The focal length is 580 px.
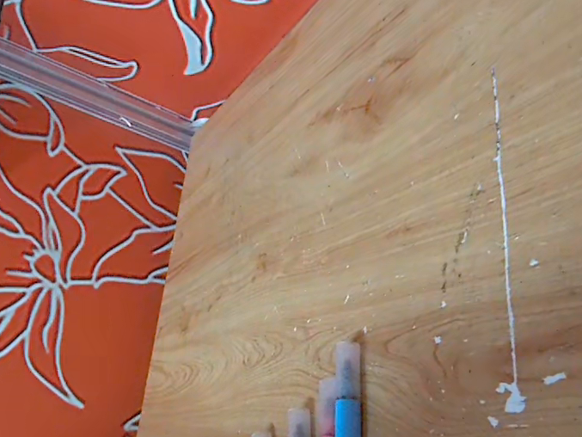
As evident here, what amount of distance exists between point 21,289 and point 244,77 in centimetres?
38.9

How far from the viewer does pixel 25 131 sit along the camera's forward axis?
781 mm

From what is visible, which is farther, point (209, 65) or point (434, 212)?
point (209, 65)

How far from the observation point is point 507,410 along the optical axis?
0.266 meters

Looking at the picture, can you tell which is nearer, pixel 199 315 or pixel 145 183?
pixel 199 315

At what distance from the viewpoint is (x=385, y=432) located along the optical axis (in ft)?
1.075

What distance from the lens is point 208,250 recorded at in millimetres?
672

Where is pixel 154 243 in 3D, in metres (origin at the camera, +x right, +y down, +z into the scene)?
(-0.204, 0.038, 0.836)

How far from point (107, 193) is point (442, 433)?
643 mm

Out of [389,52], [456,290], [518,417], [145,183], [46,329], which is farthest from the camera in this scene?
[145,183]

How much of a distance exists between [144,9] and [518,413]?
0.591 m

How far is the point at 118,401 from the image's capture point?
2.454 feet

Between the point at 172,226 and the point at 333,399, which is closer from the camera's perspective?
the point at 333,399

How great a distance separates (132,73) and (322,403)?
0.578m

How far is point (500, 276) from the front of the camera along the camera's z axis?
0.297 meters

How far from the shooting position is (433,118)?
38.4cm

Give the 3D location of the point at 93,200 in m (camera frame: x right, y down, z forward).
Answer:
(-0.284, -0.021, 0.806)

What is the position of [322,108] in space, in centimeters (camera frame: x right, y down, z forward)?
(2.4, -8.4, 52.1)

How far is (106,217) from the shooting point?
2.655 ft

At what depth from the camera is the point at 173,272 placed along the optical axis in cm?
76.4

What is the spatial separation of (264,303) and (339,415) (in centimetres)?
17.5

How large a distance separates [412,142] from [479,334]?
142mm

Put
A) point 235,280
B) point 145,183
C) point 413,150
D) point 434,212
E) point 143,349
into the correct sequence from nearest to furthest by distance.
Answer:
1. point 434,212
2. point 413,150
3. point 235,280
4. point 143,349
5. point 145,183
